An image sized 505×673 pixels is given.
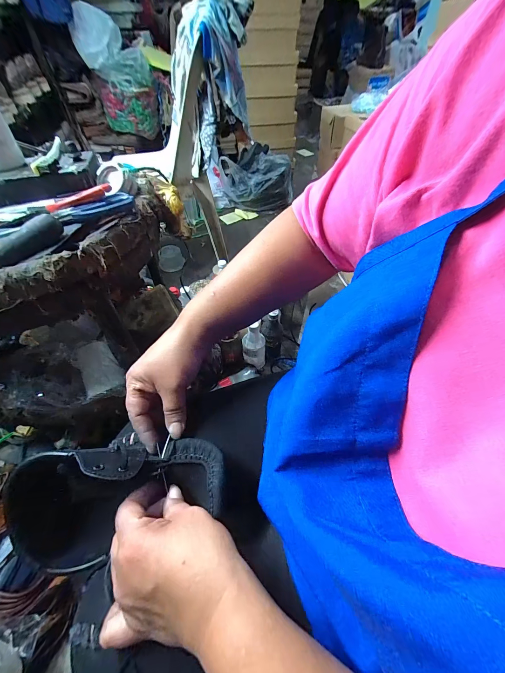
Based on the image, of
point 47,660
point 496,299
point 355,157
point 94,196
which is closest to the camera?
point 496,299

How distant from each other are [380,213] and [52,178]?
44.8 cm

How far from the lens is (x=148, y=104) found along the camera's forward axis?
1.329 m

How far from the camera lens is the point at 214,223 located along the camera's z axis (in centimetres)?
99.3

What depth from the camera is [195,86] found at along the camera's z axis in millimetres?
700

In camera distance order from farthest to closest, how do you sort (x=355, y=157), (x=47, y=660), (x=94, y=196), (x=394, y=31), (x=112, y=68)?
1. (x=394, y=31)
2. (x=112, y=68)
3. (x=47, y=660)
4. (x=94, y=196)
5. (x=355, y=157)

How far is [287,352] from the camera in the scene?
3.031ft

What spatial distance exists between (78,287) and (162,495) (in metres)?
0.257

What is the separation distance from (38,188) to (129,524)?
1.529ft

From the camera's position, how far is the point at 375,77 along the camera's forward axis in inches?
66.54

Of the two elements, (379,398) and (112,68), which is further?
(112,68)

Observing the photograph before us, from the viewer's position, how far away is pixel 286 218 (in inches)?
11.80

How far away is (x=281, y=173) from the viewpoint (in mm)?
1461

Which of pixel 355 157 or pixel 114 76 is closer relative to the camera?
pixel 355 157

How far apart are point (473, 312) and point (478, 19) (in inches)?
5.83

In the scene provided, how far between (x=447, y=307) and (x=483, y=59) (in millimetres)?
120

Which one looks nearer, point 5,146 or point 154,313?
point 5,146

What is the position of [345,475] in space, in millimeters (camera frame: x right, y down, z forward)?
(56, 84, 164)

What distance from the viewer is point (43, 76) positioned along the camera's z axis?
1.070m

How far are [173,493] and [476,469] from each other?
23.8 centimetres

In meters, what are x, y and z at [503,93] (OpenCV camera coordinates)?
(0.118, -0.114, 0.127)

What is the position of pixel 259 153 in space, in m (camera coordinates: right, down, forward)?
(0.035, -0.961, 1.428)

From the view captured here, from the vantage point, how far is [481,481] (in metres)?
0.120
